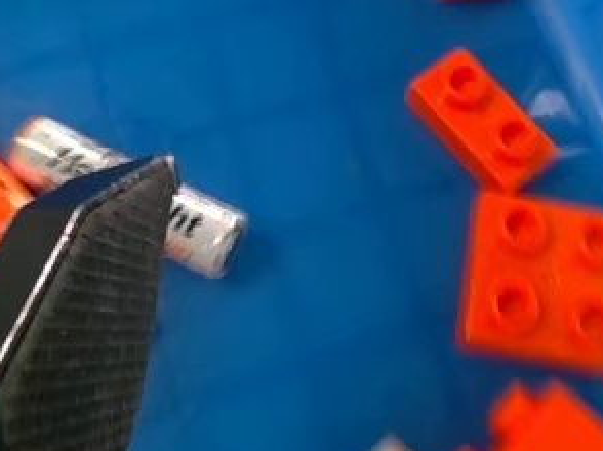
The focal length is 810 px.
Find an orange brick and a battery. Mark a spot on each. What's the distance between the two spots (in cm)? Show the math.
Orange brick: at (546, 290), depth ≈ 15.7 cm
Battery: at (48, 154), depth ≈ 15.9 cm
Offset in the image plane ≈ 10.1 cm
Depth offset = 15.9 − 15.7 = 0.2 cm
Total distance = √(offset in the image plane² + depth offset²) = √(10.1² + 0.2²) = 10.1 cm
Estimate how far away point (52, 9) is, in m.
0.184
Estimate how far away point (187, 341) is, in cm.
15.6
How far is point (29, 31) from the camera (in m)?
0.181
